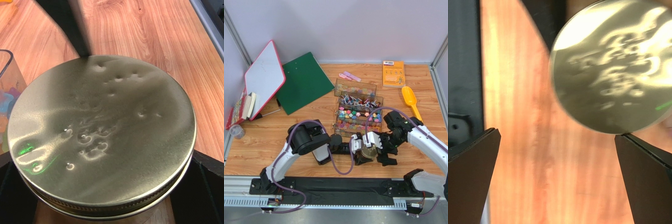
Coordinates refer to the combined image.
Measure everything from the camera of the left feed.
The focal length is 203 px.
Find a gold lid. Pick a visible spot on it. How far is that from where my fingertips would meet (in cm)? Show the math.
Where the fingertips would meet: at (104, 139), depth ~ 14.9 cm
Gold lid: at (100, 135), depth ~ 8.1 cm
Forward = object depth - fingertip depth = 8.1 - 14.9 = -6.8 cm
Right of the fingertips ~ -0.1 cm
Down from the fingertips ~ -1.0 cm
Straight-line distance = sqrt(forward**2 + right**2 + down**2) = sqrt((-6.8)**2 + (-0.1)**2 + (-1.0)**2) = 6.9 cm
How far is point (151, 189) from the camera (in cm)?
6.8
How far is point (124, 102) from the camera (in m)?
0.09
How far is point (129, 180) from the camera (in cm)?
6.9
